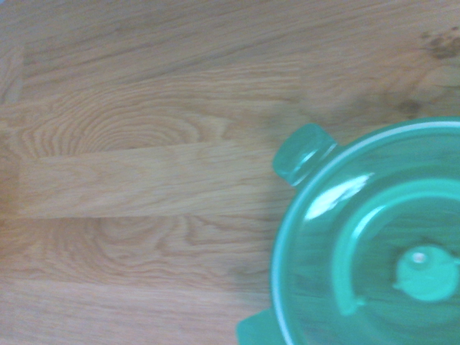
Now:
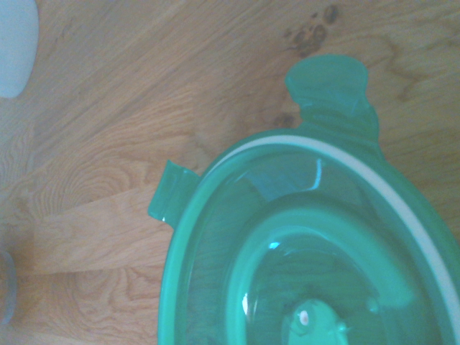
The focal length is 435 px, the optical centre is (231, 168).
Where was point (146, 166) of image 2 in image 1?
[227, 122]
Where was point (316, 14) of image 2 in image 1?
[456, 27]
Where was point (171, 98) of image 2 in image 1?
[269, 63]
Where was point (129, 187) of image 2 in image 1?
[198, 140]
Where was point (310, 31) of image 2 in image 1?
[448, 40]
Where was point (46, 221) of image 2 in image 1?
[45, 161]
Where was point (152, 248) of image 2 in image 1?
[230, 200]
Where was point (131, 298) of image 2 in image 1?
[196, 246]
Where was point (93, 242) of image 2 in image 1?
[135, 189]
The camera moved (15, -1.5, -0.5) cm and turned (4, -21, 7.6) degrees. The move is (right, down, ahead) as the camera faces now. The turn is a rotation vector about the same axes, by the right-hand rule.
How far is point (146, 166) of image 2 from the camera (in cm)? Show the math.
Same point in image 1: (227, 122)
Lens distortion: small
Corrected for the turn = (227, 122) rotated by (-4, 21, -7.6) degrees = (388, 141)
Parallax in x = 388 − 146 = 242 px
Pixels from centre = 388 − 231 = 157 px
Depth = (focal length × move right − pixels from centre × move ahead) / parallax = (435 × 15 − 157 × (-0.5)) / 242 = (6525 − (-78.5)) / 242 = 6603.5 / 242 = 27.3 cm
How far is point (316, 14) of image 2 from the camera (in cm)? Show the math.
Same point in image 1: (456, 27)
Lens distortion: small
Corrected for the turn = (456, 27) rotated by (-4, 21, -7.6) degrees = (679, -27)
Parallax in x = 679 − 316 = 363 px
Pixels from centre = 679 − 231 = 448 px
Depth = (focal length × move right − pixels from centre × move ahead) / parallax = (435 × 15 − 448 × (-0.5)) / 363 = (6525 − (-224)) / 363 = 6749 / 363 = 18.6 cm
